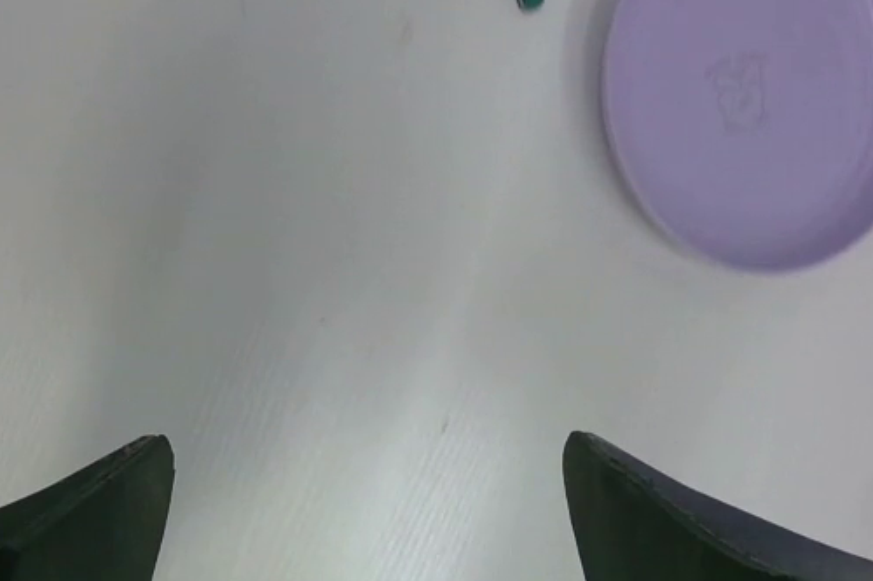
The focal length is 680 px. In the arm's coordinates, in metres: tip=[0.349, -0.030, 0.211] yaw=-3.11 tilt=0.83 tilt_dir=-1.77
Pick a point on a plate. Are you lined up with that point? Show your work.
Plate: at (763, 100)
Spot straight below the gripper: (276, 372)
Offset right in the image ≈ 0.272 m
Offset up in the image ≈ 0.145 m
Image right, in the arm's axes = (cos(yaw), sin(yaw)) = (cos(-3.11), sin(-3.11)) = (-1.000, -0.032)
Image up, in the arm's axes = (-sin(yaw), cos(yaw)) = (0.032, -1.000)
Move = offset right × image right + offset up × image up = 0.272 × (-1.000, -0.032) + 0.145 × (0.032, -1.000) = (-0.267, -0.154) m
Goal = tip + move = (0.349, -0.030) + (-0.267, -0.154) = (0.082, -0.184) m
Distance to move = √((-0.267)² + (-0.154)²) = 0.308 m
Lined up (within 0.02 m)? 0.308 ≥ 0.02, so no
